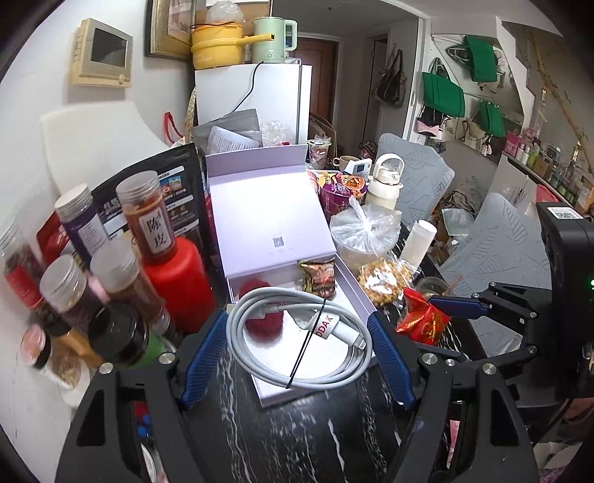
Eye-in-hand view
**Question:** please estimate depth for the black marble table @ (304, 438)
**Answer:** 24.7 centimeters

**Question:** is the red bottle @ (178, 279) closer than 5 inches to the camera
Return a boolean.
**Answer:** False

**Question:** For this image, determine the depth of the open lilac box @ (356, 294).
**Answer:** 40.8 centimeters

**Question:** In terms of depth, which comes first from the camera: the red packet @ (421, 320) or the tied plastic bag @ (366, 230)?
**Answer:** The red packet

